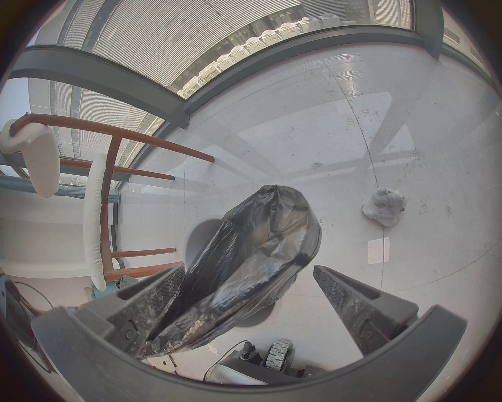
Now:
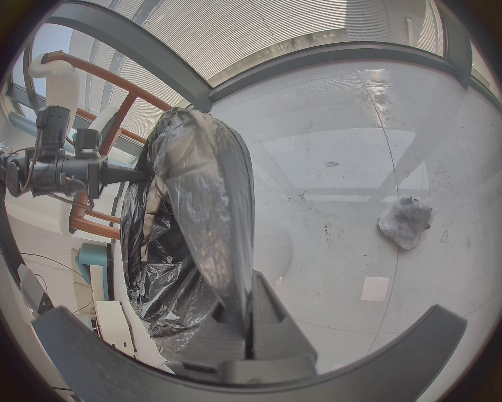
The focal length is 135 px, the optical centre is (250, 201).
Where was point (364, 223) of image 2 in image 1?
[351, 211]
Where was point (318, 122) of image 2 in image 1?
[298, 125]
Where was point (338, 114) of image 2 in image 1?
[315, 114]
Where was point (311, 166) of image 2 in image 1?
[299, 170]
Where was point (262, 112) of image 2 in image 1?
[242, 121]
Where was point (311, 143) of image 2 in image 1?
[295, 148]
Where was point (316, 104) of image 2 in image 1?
[293, 106]
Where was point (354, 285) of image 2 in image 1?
[352, 260]
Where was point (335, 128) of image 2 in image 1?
[315, 129]
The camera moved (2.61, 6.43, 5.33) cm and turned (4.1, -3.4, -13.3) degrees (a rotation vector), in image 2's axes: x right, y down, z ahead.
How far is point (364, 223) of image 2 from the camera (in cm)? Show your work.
In image 1: (351, 211)
Lens distortion: too large to triangulate
Estimated depth ≈ 24.1 cm
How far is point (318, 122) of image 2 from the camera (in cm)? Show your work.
In image 1: (298, 125)
Lens distortion: too large to triangulate
Estimated depth ≈ 35.3 cm
